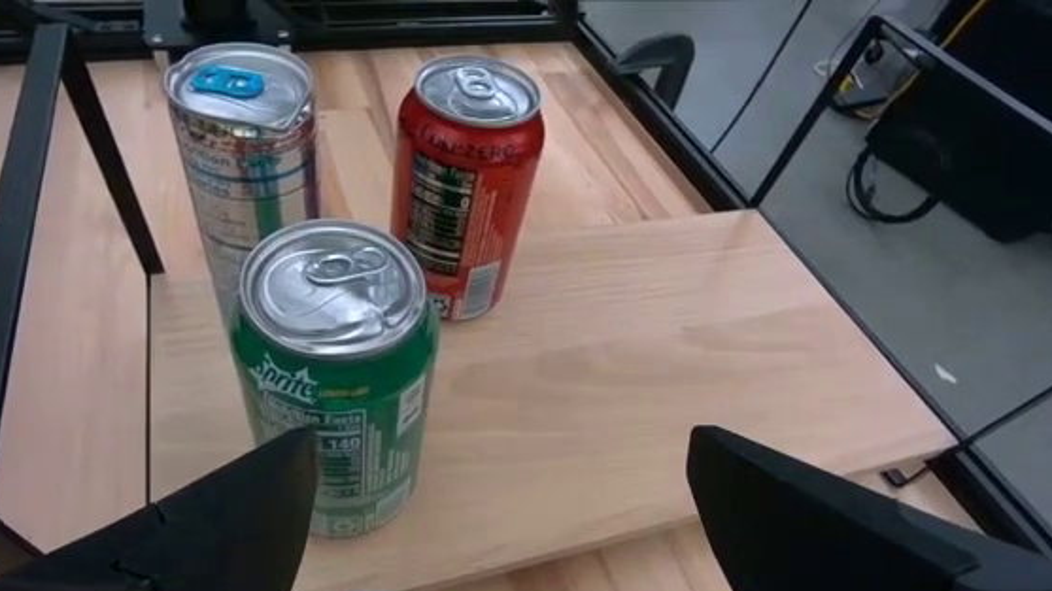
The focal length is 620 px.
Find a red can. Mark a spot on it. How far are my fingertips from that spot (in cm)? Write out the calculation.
Where the fingertips would meet: pixel (512, 449), depth ≈ 10.9 cm
Red can: pixel (467, 182), depth ≈ 25.5 cm
Forward = object depth − fingertip depth = 25.5 − 10.9 = 14.6 cm
Right of the fingertips ≈ -0.4 cm
Down from the fingertips ≈ -8.6 cm
Straight-line distance = √(forward² + right² + down²) = √(14.6² + (-0.4)² + (-8.6)²) = 16.9 cm
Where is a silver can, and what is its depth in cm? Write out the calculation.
Pixel: (244, 167)
Opposite edges: (191, 194), (316, 163)
Size in pixels = √((316 − 191)² + (194 − 163)²) = 129 px
Physical size ≈ 4.9 cm
Distance = focal length × physical size ÷ size in pixels = 620 × 4.9 ÷ 129 = 23.6 cm
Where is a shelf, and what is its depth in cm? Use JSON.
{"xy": [665, 399], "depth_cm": 32.6}
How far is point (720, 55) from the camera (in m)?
2.598
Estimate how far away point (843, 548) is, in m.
0.070
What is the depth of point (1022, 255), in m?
1.949
